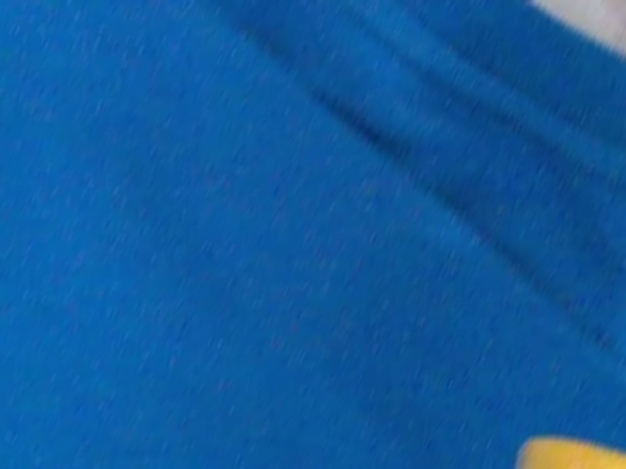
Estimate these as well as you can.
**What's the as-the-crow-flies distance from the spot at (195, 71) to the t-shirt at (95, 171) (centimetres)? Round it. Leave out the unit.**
3

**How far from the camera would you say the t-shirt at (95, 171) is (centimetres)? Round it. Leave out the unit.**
17

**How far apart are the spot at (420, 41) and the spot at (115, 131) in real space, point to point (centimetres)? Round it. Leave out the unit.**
7

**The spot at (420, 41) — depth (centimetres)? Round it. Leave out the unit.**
16

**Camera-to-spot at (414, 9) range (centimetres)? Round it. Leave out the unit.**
16

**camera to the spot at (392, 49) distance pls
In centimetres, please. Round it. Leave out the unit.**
17

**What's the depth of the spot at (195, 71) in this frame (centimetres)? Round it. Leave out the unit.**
17

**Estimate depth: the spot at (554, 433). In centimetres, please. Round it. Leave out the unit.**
17

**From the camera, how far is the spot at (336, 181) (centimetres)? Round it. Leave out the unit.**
17

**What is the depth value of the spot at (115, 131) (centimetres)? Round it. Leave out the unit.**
17

